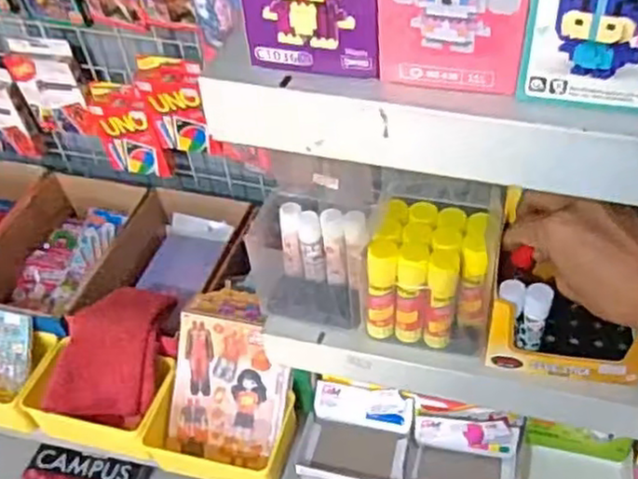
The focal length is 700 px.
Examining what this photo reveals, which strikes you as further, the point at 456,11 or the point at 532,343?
the point at 532,343

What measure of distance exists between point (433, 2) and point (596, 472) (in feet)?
2.06

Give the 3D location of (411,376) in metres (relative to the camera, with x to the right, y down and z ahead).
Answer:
(0.080, 0.118, 0.585)

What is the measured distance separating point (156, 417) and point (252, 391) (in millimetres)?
119

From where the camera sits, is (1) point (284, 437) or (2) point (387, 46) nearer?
(2) point (387, 46)

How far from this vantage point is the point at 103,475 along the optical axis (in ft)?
3.56

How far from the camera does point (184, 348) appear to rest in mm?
837

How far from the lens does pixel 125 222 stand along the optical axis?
3.492 feet

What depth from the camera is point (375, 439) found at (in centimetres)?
105.9

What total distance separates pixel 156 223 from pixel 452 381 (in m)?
0.61

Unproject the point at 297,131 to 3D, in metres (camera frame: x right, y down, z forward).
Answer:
(-0.011, -0.063, 0.434)

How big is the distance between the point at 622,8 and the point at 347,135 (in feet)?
0.54

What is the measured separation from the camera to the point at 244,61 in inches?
17.09

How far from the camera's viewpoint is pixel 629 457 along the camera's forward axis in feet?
2.47

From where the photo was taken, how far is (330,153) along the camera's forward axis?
1.430ft

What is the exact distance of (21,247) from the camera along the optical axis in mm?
1055

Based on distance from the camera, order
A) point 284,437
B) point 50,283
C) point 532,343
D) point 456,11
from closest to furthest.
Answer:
point 456,11 → point 532,343 → point 284,437 → point 50,283

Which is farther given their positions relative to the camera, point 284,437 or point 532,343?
point 284,437

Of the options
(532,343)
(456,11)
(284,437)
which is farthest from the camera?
(284,437)

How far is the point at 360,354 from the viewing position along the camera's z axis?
0.59 metres

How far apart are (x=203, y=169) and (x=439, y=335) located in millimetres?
577

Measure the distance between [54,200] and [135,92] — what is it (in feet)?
0.80

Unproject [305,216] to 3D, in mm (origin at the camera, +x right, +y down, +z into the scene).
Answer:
(-10, -17, 588)
